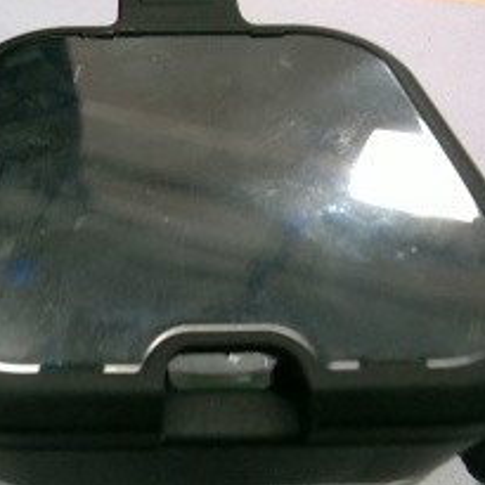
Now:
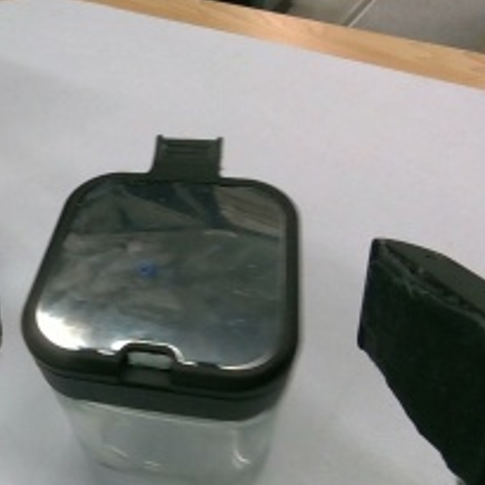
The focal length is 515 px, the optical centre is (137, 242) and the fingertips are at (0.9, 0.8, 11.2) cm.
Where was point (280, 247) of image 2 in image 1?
[415, 116]
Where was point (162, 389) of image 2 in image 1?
[275, 441]
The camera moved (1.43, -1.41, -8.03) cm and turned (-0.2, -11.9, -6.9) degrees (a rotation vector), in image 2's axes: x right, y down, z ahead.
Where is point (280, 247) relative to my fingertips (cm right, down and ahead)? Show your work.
Same point in image 1: (415, 116)
Lens distortion: small
Corrected for the turn = (415, 116) rotated by (0.2, 11.9, 6.9) degrees = (590, 141)
Disparity in x = 590 - 280 = 310 px
Pixels from centre = 590 - 137 = 453 px
Depth = (focal length · move right - pixels from centre · move ahead) / disparity = (515 · 1.43 - 453 · (-8.03)) / 310 = (736.45 - (-3637.59)) / 310 = 4374.04 / 310 = 14.1 cm
Right of the camera = (x - centre x) · depth / focal length = (280 - 137) · 14.1 / 515 = 3.9 cm
Down from the camera = (y - centre y) · depth / focal length = (247 - 242) · 14.1 / 515 = 0.1 cm
From the fingertips = (right, down, depth) - fingertips = (3.9, 0.1, 14.1) - (0.9, 0.8, 11.2) = (3.0, -0.7, 2.9) cm
Between the fingers? no
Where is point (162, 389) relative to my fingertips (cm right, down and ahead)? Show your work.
Same point in image 1: (275, 441)
Lens distortion: small
Corrected for the turn = (275, 441) rotated by (0.2, 11.9, 6.9) degrees = (370, 477)
Disparity in x = 370 - 162 = 208 px
Pixels from centre = 370 - 137 = 233 px
Depth = (focal length · move right - pixels from centre · move ahead) / disparity = (515 · 1.43 - 233 · (-8.03)) / 208 = (736.45 - (-1870.99)) / 208 = 2607.44 / 208 = 12.5 cm
Right of the camera = (x - centre x) · depth / focal length = (162 - 137) · 12.5 / 515 = 0.6 cm
Down from the camera = (y - centre y) · depth / focal length = (389 - 242) · 12.5 / 515 = 3.6 cm
From the fingertips = (right, down, depth) - fingertips = (0.6, 3.6, 12.5) - (0.9, 0.8, 11.2) = (-0.3, 2.8, 1.3) cm
Between the fingers? no
